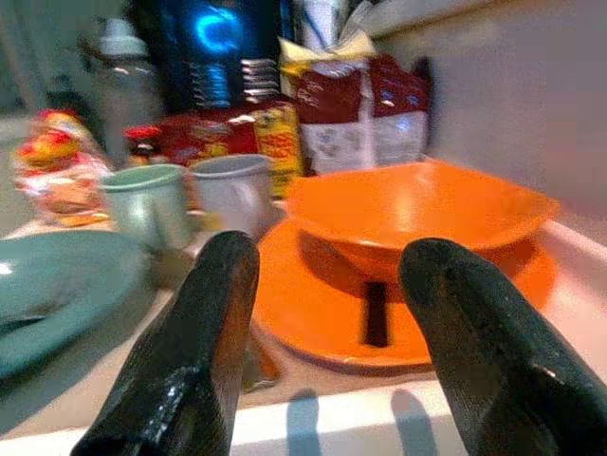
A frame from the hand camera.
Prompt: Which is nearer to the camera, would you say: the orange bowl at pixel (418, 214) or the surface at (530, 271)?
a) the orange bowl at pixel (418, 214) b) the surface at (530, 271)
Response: b) the surface at (530, 271)

